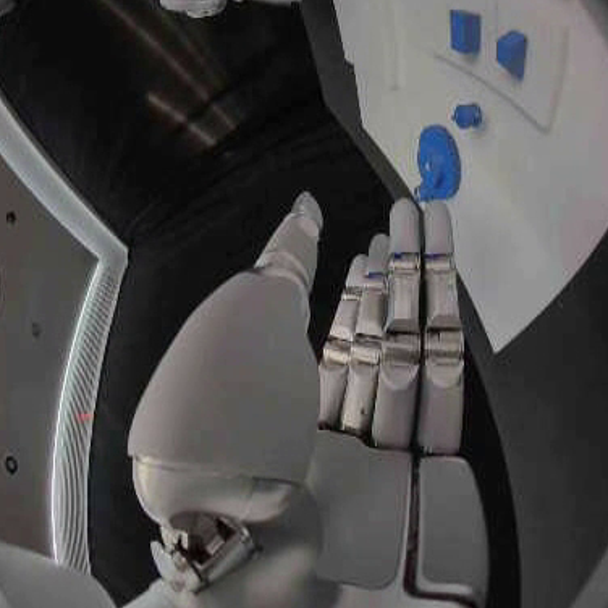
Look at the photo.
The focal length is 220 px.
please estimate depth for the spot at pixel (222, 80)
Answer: 744 mm.
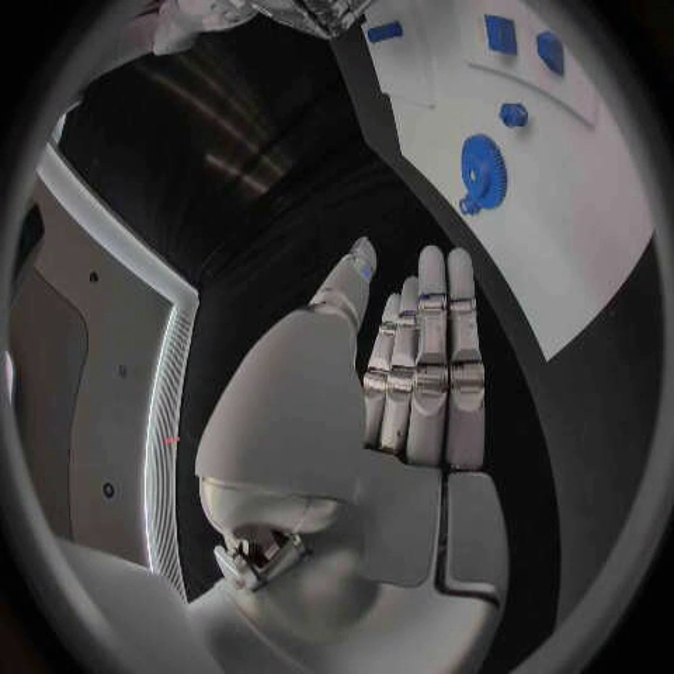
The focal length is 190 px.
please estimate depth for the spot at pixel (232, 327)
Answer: 970 mm.
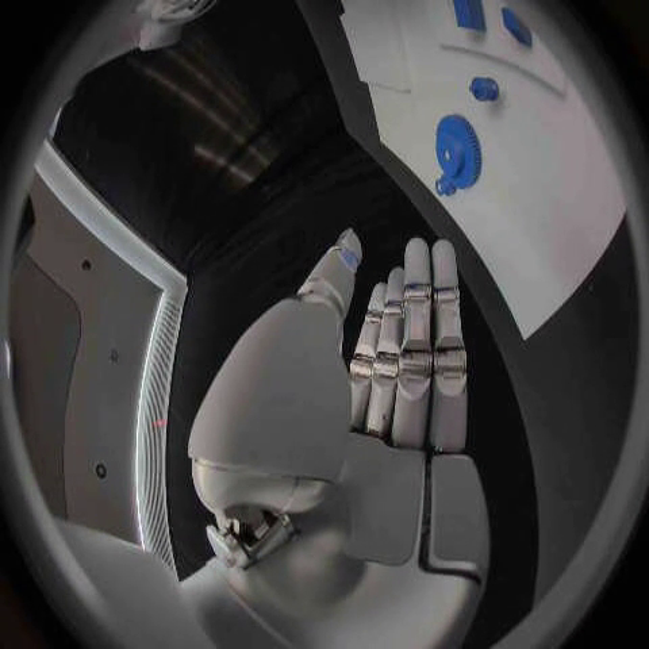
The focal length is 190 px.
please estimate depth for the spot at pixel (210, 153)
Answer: 733 mm.
